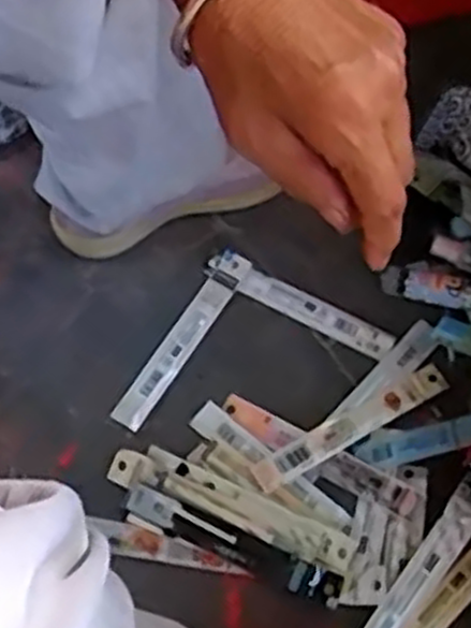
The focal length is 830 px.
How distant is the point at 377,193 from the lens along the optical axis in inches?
11.77

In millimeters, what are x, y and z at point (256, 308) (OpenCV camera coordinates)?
(19, -5, 727)

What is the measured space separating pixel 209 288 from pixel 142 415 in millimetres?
126

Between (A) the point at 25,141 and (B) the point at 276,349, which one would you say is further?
(A) the point at 25,141

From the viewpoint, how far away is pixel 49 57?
0.431 m

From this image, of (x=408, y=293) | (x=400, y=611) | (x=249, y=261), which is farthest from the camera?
(x=249, y=261)

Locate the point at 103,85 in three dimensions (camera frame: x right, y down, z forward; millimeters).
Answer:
(-80, -140, 517)

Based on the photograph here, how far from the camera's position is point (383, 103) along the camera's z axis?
0.957 feet

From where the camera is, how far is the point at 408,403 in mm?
682

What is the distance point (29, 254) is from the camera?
2.474 ft

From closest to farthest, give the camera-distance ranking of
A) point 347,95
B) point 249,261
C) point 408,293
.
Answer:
1. point 347,95
2. point 408,293
3. point 249,261

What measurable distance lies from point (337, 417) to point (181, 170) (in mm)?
237

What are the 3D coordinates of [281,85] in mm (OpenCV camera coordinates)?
(16, -80, 289)

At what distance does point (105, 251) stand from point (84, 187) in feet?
0.324

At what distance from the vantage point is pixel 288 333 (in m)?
0.720

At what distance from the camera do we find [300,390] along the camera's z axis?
27.40 inches

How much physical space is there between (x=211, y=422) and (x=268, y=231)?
0.190 m

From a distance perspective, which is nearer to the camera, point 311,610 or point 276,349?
point 311,610

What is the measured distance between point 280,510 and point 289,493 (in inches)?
0.64

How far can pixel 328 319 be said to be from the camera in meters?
0.718

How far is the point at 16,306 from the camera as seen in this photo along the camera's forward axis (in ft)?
2.387

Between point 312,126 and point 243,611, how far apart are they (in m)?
0.434

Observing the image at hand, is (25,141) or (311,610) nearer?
(311,610)
